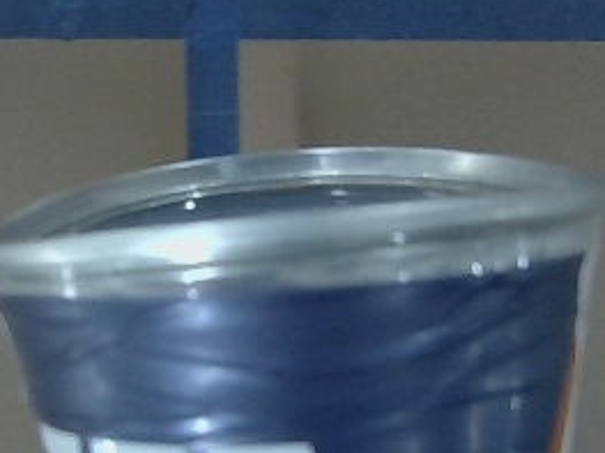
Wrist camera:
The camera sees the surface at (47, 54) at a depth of 19.2 centimetres.
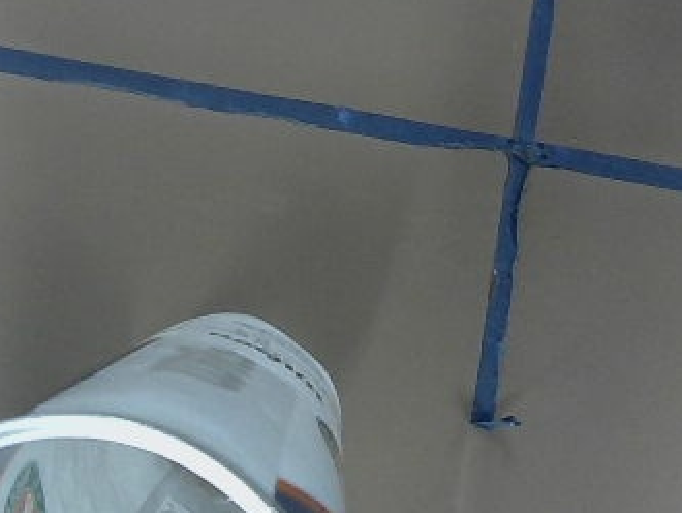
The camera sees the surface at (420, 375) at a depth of 40.1 centimetres.
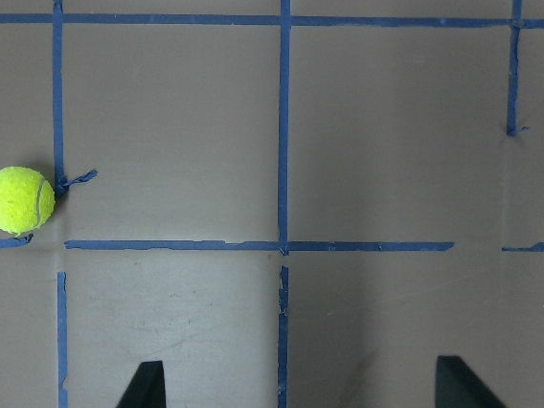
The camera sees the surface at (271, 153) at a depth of 47.3 centimetres.
